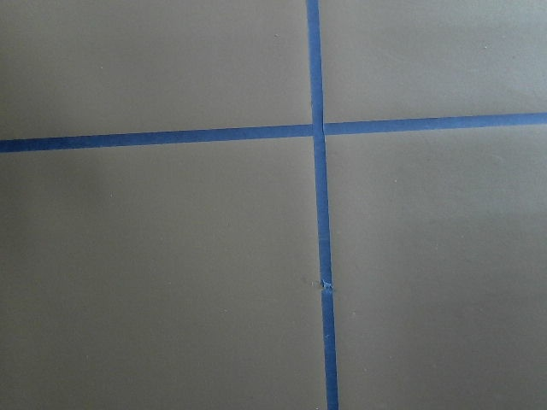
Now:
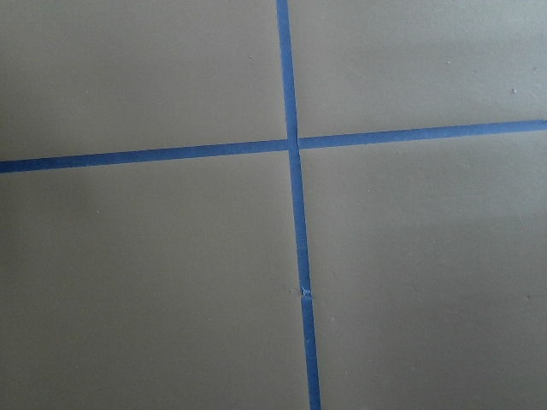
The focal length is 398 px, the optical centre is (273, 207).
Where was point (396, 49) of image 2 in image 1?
[430, 30]
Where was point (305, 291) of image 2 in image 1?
[326, 284]
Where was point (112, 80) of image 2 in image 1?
[128, 56]
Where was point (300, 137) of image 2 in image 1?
[326, 122]
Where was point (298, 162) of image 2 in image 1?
[323, 149]
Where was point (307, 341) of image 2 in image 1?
[326, 336]
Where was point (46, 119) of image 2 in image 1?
[57, 95]
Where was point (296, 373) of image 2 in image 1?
[313, 368]
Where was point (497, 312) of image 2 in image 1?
[523, 310]
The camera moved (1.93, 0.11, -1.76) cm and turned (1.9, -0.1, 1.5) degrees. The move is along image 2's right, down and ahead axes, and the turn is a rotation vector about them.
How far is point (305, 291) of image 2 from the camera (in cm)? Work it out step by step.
Same point in image 1: (326, 284)
Lens distortion: small
Without the rotation = (326, 284) rotated by (-1.9, 0.1, -1.5) degrees = (329, 296)
Disparity in x = 329 - 305 = 24 px
Pixels from centre = 329 - 273 = 56 px
Depth = (focal length * move right - pixels from centre * move ahead) / disparity = (398 * 1.93 - 56 * (-1.76)) / 24 = (768.14 - (-98.56)) / 24 = 866.7 / 24 = 36.1 cm
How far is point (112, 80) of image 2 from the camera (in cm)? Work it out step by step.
Same point in image 1: (128, 56)
Lens distortion: small
Without the rotation = (128, 56) rotated by (-1.9, 0.1, -1.5) degrees = (127, 75)
Disparity in x = 127 - 112 = 15 px
Pixels from centre = 127 - 273 = -146 px
Depth = (focal length * move right - pixels from centre * move ahead) / disparity = (398 * 1.93 - (-146) * (-1.76)) / 15 = (768.14 - 256.96) / 15 = 511.18 / 15 = 34.1 cm
